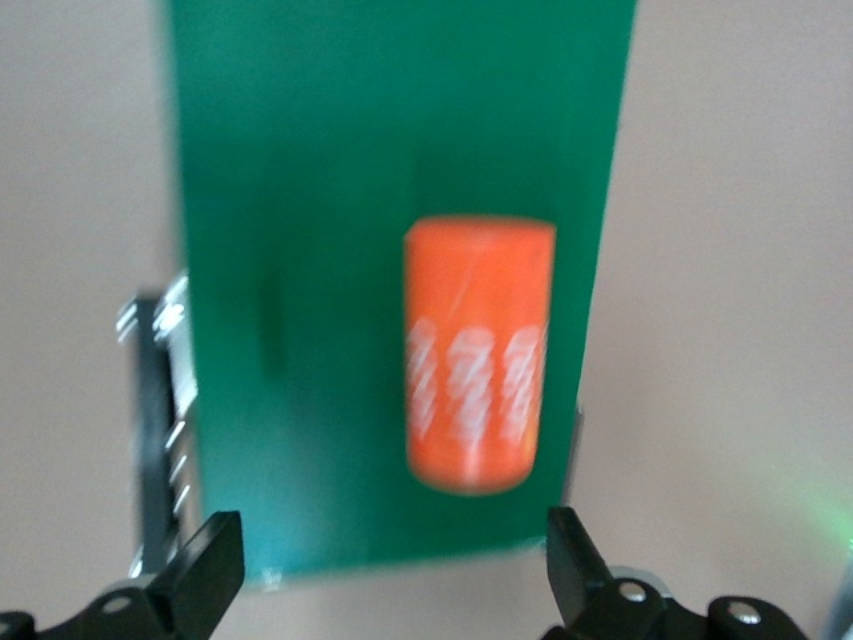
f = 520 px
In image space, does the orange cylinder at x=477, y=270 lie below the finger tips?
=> no
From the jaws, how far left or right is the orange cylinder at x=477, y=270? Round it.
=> 1 in to the right
